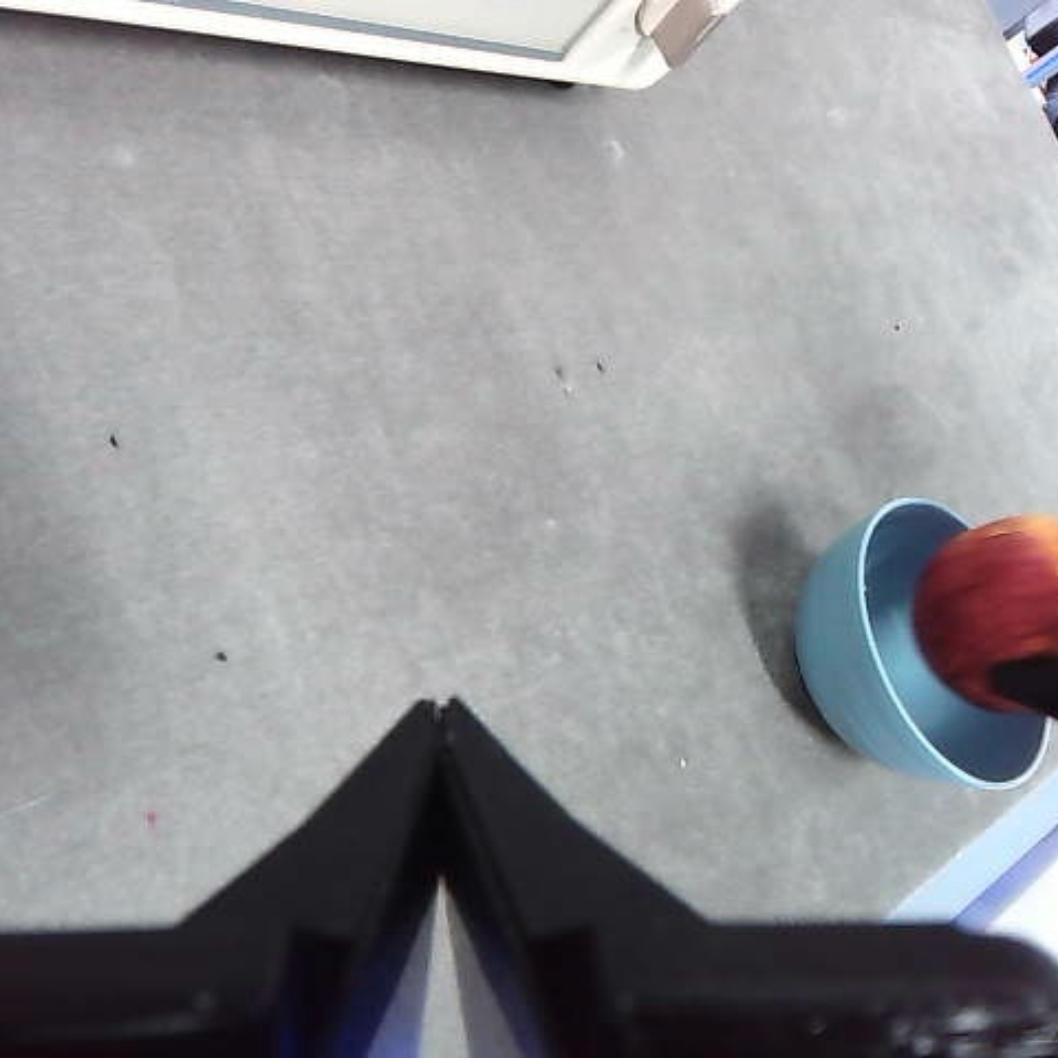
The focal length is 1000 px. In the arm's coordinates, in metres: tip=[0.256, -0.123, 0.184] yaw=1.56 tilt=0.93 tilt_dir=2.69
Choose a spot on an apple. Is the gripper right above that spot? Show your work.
Apple: pixel (1015, 607)
Spot straight below the gripper: (105, 908)
Error right in the image ≈ 0.296 m
Error up in the image ≈ 0.109 m
Image right, in the arm's axes = (cos(yaw), sin(yaw)) = (cos(1.56), sin(1.56)) = (0.011, 1.000)
Image up, in the arm's axes = (-sin(yaw), cos(yaw)) = (-1.000, 0.011)
Move = error right * image right + error up * image up = 0.296 * (0.011, 1.000) + 0.109 * (-1.000, 0.011) = (-0.106, 0.297) m
New position = tip + move = (0.256, -0.123) + (-0.106, 0.297) = (0.150, 0.174) m
Length of the move = sqrt((-0.106)^2 + 0.297^2) = 0.315 m
Lined up (within 0.02 m)? 0.315 >= 0.02, so no
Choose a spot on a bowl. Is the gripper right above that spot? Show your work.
Bowl: pixel (862, 653)
Spot straight below the gripper: (105, 908)
Error right in the image ≈ 0.255 m
Error up in the image ≈ 0.097 m
Image right, in the arm's axes = (cos(yaw), sin(yaw)) = (cos(1.56), sin(1.56)) = (0.011, 1.000)
Image up, in the arm's axes = (-sin(yaw), cos(yaw)) = (-1.000, 0.011)
Move = error right * image right + error up * image up = 0.255 * (0.011, 1.000) + 0.097 * (-1.000, 0.011) = (-0.094, 0.256) m
New position = tip + move = (0.256, -0.123) + (-0.094, 0.256) = (0.162, 0.133) m
Length of the move = sqrt((-0.094)^2 + 0.256^2) = 0.273 m
Lined up (within 0.02 m)? 0.273 >= 0.02, so no
